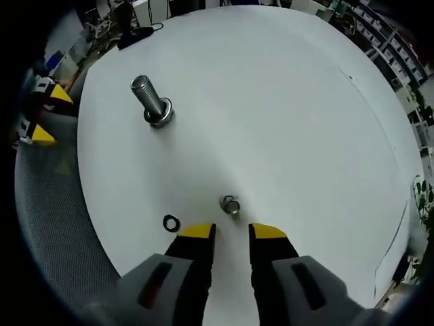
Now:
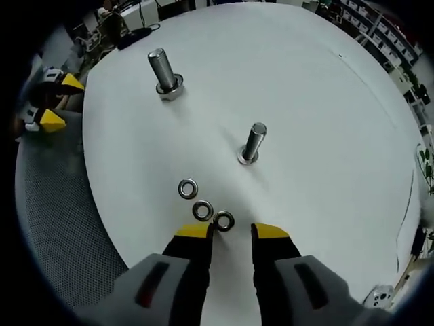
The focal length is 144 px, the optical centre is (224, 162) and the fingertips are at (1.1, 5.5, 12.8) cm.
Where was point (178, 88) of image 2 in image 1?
[166, 116]
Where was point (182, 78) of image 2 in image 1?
[170, 103]
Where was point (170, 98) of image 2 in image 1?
[159, 124]
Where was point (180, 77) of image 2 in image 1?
[168, 101]
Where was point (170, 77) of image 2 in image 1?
[157, 104]
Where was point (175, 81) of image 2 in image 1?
[164, 108]
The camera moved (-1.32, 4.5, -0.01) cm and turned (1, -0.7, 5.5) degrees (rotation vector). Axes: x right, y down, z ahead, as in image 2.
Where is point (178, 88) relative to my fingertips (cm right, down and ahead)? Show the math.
In image 1: (166, 116)
Lens distortion: too large to triangulate
Estimated depth: about 14.6 cm
Right of the camera: about -5.5 cm
Down from the camera: about -8.7 cm
From the fingertips = (right, down, depth) - fingertips = (-5.5, -8.7, 14.6) - (1.1, 5.5, 12.8) = (-6.6, -14.2, 1.8) cm
Between the fingers? no
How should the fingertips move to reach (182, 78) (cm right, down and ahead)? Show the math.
In image 1: (170, 103)
Lens distortion: too large to triangulate
Estimated depth: about 15.0 cm
Right of the camera: about -5.3 cm
Down from the camera: about -10.4 cm
From the fingertips = (right, down, depth) - fingertips = (-5.3, -10.4, 15.0) - (1.1, 5.5, 12.8) = (-6.4, -15.9, 2.2) cm
Between the fingers? no
